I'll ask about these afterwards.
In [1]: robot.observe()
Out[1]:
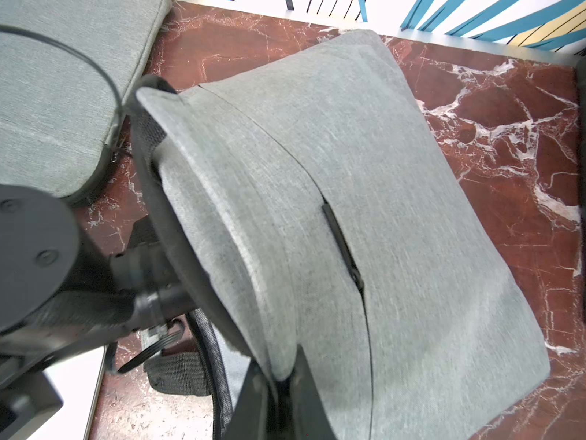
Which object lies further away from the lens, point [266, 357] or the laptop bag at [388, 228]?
The laptop bag at [388, 228]
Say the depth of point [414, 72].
34.3 cm
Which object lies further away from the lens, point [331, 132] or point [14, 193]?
Point [331, 132]
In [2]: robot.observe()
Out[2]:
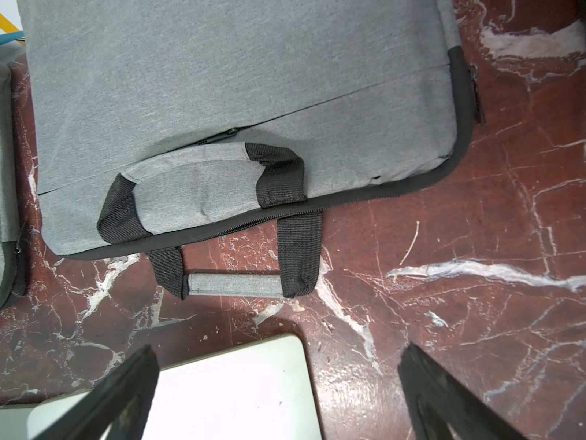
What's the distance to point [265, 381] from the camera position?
21.4 cm
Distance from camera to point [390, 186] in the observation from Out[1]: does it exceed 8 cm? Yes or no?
Yes
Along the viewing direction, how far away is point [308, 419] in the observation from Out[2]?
20.7 cm
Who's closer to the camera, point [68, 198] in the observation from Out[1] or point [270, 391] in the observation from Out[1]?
Point [270, 391] in the observation from Out[1]
